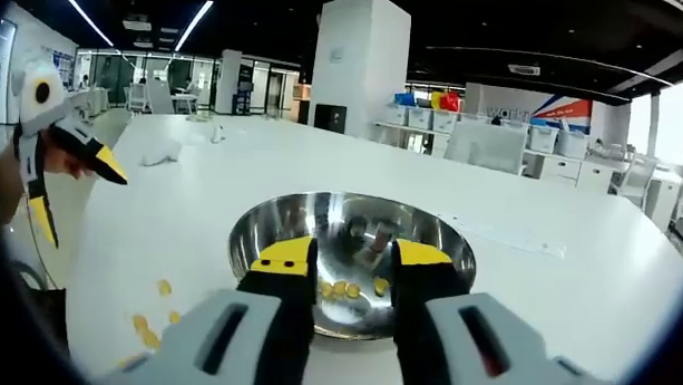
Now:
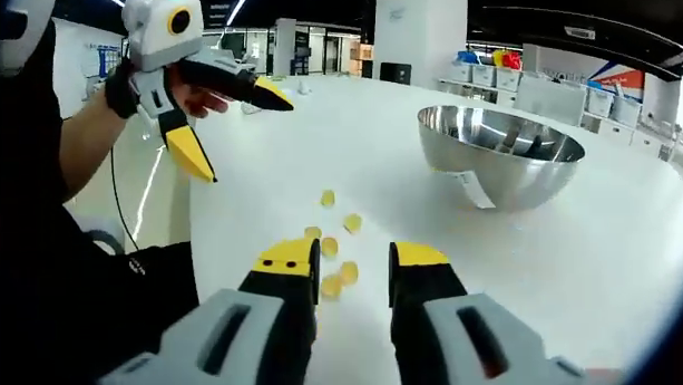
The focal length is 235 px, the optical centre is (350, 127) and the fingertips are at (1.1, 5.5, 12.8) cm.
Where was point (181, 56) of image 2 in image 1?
[49, 122]
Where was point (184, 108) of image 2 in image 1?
[58, 171]
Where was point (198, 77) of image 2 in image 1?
[63, 143]
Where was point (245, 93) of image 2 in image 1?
[93, 163]
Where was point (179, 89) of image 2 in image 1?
[53, 153]
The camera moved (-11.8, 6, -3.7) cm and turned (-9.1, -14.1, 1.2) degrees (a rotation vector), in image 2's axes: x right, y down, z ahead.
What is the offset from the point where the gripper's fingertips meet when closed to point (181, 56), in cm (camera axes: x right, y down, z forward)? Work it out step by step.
In image 1: (49, 122)
Lens distortion: too large to triangulate
Depth by eye ≈ 18.8 cm
Right of the camera ≈ -17.6 cm
Down from the camera ≈ -7.4 cm
Offset = (right, down, depth) − fingertips = (-17.6, -7.4, 18.8) − (1.1, 5.5, 12.8) = (-18.7, -12.9, 6.0) cm
Would the fingertips close on that exact spot? no
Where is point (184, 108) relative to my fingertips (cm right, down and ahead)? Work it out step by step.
In image 1: (58, 171)
Lens distortion: too large to triangulate
Depth by eye ≈ 23.7 cm
Right of the camera ≈ -20.6 cm
Down from the camera ≈ -2.3 cm
Offset = (right, down, depth) − fingertips = (-20.6, -2.3, 23.7) − (1.1, 5.5, 12.8) = (-21.7, -7.8, 10.9) cm
Would the fingertips close on that exact spot? no
